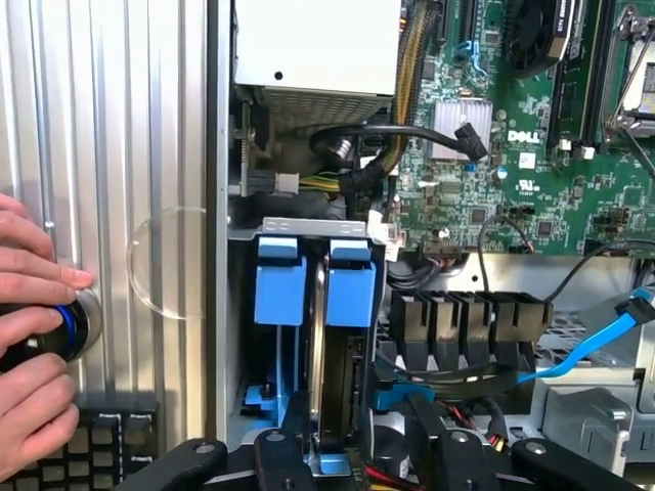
Question: How far does the camera sit from the surface at (448, 336) in mm?
Answer: Around 257 mm.

Question: How much distance lies between the surface at (113, 306) and the surface at (333, 70), point to point in mm?
Answer: I'd say 279 mm.

Question: Could you tell me how far apart the surface at (448, 336) and the surface at (443, 147) really are in mm?
Answer: Around 142 mm.

Question: Roughly how far is the surface at (454, 465) from the surface at (165, 476) in the actual scene in mm?
Answer: About 65 mm apart.

